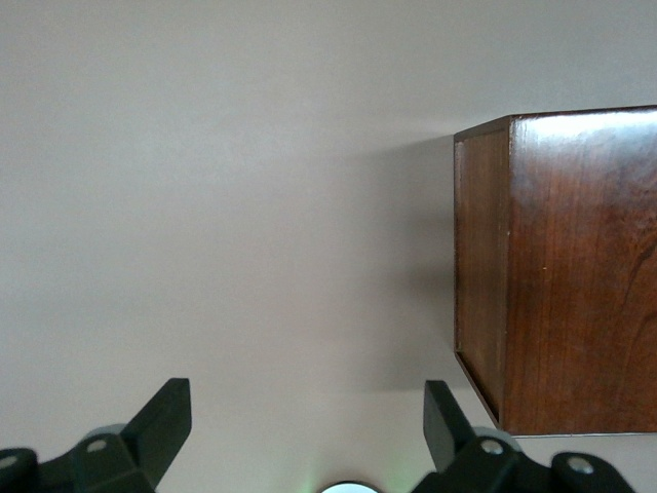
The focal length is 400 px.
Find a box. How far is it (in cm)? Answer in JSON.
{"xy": [554, 267], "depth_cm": 39.7}
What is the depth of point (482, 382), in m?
0.51
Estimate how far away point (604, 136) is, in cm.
37.2
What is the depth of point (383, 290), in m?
0.63
